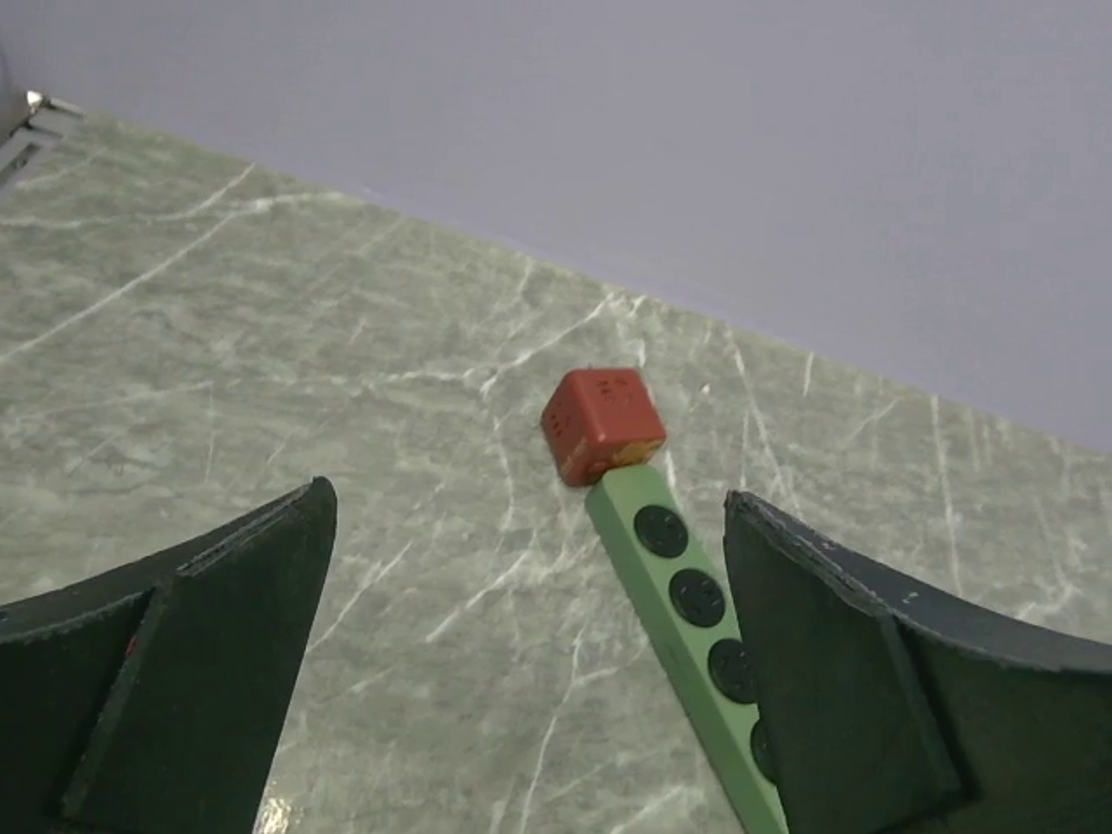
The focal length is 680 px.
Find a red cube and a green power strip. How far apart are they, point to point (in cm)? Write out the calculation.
Red cube: at (600, 421), depth ≈ 41.5 cm
Green power strip: at (681, 603), depth ≈ 38.7 cm
Difference across the image ≈ 11.3 cm
Depth difference = 41.5 − 38.7 = 2.8 cm
Straight-line distance = √(difference across the image² + depth difference²) = √(11.3² + 2.8²) = 11.6 cm
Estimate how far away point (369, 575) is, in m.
0.36
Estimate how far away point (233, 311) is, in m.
0.43
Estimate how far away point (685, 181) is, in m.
0.52
